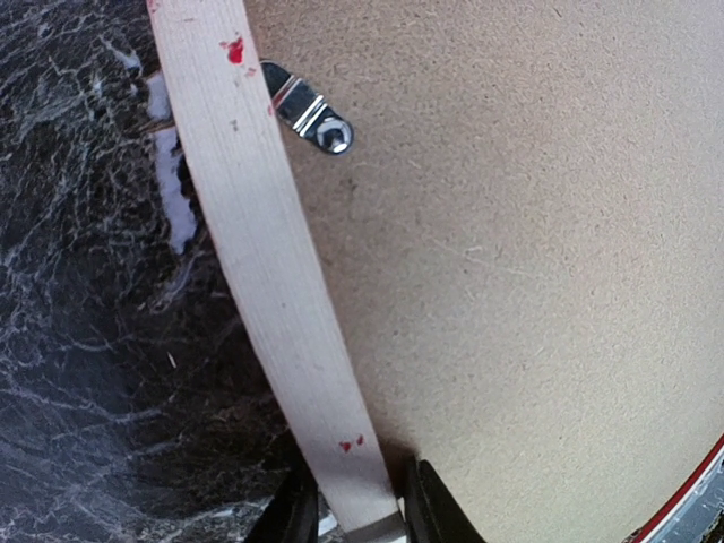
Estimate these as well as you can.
<question>How much lateral travel brings the tool tip in line with the rail seen at x=260, y=272?</question>
<answer>Left: 2 centimetres.</answer>
<question>How much lateral travel brings the tool tip in line with the small metal turn clip seen at x=308, y=111?</question>
<answer>Left: 1 centimetre.</answer>
<question>How far into the scene is the small metal turn clip seen at x=308, y=111, counting from the camera?</question>
<answer>7 centimetres.</answer>
<question>Seen from my wrist camera, is the rail seen at x=260, y=272 above or below my line, and how far?</question>
<answer>Up: 6 centimetres.</answer>
